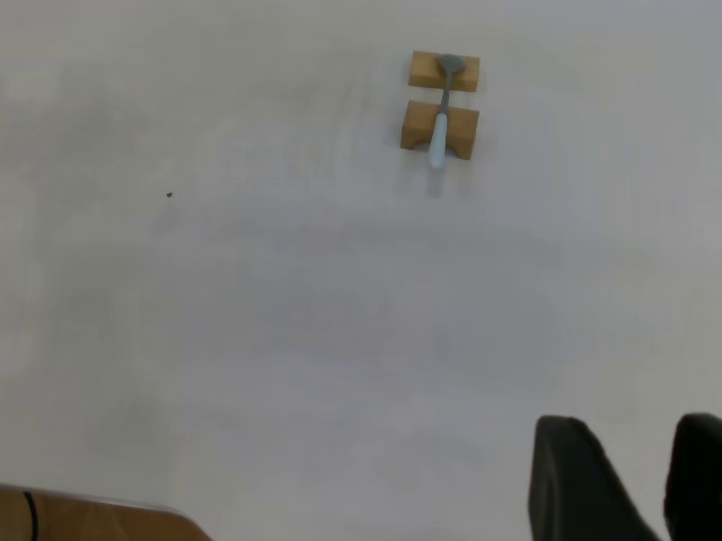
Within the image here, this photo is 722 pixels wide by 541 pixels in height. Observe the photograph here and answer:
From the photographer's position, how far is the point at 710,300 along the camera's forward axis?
1.726 feet

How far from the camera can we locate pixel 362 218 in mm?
560

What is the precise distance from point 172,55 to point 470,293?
36.0 cm

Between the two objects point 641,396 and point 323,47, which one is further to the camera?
point 323,47

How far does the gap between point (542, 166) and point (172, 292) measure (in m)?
0.324

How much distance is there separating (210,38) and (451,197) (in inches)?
11.18

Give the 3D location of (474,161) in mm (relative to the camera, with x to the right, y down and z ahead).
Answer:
(102, -99, 589)

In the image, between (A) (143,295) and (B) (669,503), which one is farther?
(A) (143,295)

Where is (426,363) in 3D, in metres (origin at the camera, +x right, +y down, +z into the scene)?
(0.052, 0.063, 0.498)

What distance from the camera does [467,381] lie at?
0.492m

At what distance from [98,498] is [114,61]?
39.8 centimetres

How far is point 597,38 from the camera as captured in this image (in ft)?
2.175

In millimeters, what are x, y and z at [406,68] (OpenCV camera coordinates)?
(48, -195, 642)

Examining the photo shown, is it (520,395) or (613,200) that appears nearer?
(520,395)

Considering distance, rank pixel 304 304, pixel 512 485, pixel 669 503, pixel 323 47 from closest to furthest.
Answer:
pixel 669 503
pixel 512 485
pixel 304 304
pixel 323 47

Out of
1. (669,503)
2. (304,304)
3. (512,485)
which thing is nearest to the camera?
(669,503)

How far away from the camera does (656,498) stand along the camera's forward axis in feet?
1.490

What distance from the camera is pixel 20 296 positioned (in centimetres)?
52.1

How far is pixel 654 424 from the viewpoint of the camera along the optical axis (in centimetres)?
47.8

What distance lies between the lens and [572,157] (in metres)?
0.593

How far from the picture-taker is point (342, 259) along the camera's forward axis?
54.0 cm

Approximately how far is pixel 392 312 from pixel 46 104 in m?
0.364

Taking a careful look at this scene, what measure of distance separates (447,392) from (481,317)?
6.7 centimetres
